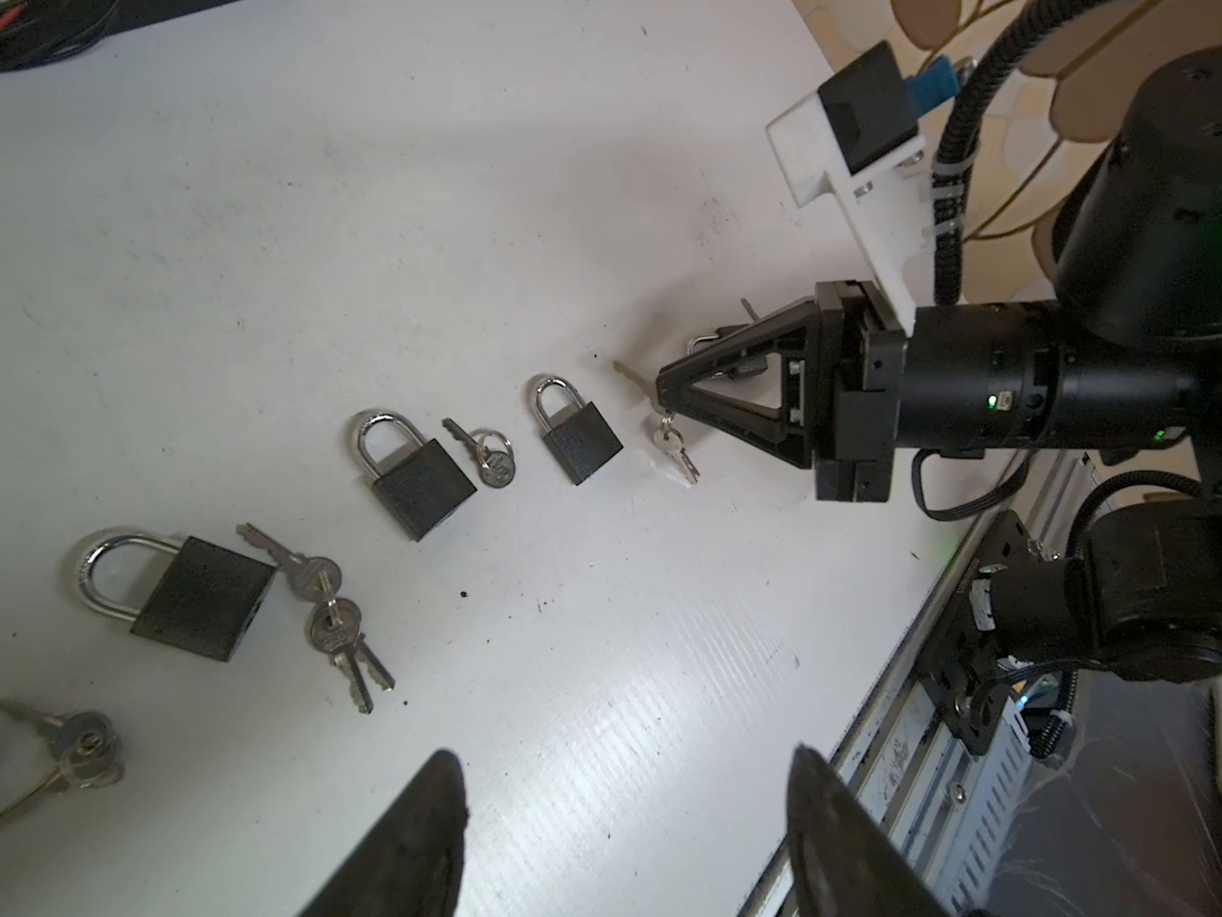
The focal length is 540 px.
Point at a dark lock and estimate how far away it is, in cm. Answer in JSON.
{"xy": [206, 599], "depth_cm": 17.8}
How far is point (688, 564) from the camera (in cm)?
28.9
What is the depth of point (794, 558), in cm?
32.8
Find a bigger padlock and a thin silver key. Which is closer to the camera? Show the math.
Bigger padlock: at (425, 485), depth: about 22.2 cm
Thin silver key: at (671, 439), depth: about 30.6 cm
Compare the depths: 22.2 < 30.6
Answer: bigger padlock
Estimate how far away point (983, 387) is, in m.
0.205
